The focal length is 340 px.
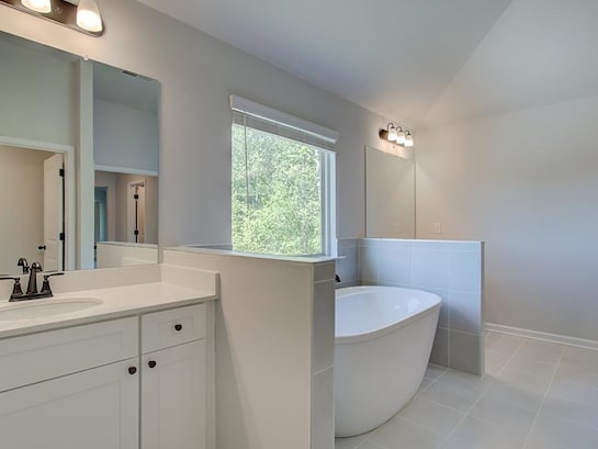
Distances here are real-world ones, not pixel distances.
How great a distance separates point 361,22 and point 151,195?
5.79 feet

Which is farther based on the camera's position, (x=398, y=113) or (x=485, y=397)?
(x=398, y=113)

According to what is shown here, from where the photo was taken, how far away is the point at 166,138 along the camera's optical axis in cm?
190

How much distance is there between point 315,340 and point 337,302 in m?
1.38

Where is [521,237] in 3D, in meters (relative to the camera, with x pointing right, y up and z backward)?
(2.23, -0.13, -3.38)

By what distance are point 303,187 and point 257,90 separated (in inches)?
34.0

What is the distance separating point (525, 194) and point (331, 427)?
3150 mm

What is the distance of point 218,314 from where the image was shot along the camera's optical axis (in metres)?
1.55

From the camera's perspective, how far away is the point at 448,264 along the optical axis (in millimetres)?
2682

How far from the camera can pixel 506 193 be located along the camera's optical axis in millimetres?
3456

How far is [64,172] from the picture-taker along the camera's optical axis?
1.61 meters

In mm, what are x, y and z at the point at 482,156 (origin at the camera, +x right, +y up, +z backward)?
(1949, 722, -3602)

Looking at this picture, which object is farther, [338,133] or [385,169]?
[385,169]

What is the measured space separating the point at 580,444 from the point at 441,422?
0.66m

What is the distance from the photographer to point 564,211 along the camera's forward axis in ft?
10.4

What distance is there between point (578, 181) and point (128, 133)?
12.1 ft

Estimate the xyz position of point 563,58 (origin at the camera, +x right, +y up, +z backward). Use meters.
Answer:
(2.14, 1.34, -2.74)

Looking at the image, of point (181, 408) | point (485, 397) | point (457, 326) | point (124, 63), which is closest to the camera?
point (181, 408)

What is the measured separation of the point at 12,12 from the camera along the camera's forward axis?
4.74 ft

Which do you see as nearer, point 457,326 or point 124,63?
point 124,63

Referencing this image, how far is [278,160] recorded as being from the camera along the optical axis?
264cm

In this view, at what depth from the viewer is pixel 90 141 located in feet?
5.53

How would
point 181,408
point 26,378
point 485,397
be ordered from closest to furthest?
point 26,378
point 181,408
point 485,397
